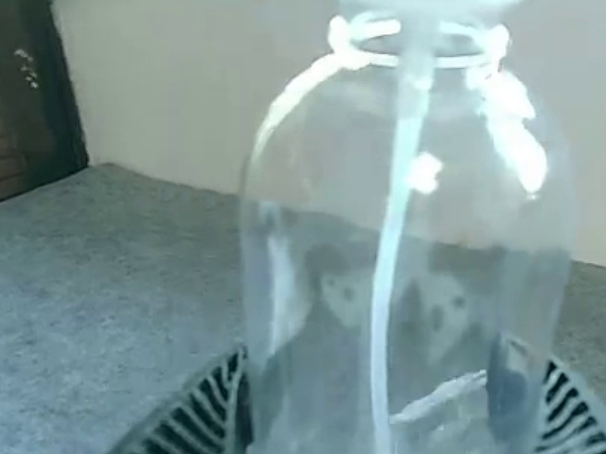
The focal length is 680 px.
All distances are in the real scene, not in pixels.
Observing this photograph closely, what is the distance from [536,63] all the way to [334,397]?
396 mm

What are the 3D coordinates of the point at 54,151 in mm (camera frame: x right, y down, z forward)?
(-278, -86, 797)

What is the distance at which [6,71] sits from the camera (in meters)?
0.747

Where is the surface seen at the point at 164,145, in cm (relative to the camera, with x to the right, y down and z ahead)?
(-15.5, -9.2, 78.2)

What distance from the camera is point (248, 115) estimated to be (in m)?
0.676

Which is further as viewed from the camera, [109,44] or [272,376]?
[109,44]

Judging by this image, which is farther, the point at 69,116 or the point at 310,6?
the point at 69,116

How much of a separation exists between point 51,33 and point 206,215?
0.338m

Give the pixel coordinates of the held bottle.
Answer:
(400, 242)

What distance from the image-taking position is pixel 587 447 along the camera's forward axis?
0.404 feet

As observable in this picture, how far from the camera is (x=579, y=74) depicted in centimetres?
44.7

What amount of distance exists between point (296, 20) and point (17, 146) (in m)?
0.366

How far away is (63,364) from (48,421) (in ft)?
0.160

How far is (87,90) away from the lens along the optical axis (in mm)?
830

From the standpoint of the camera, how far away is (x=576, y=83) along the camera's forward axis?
45.1cm

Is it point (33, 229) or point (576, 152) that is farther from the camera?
point (33, 229)

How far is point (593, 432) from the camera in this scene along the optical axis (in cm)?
12.5

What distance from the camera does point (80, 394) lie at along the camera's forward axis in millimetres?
391
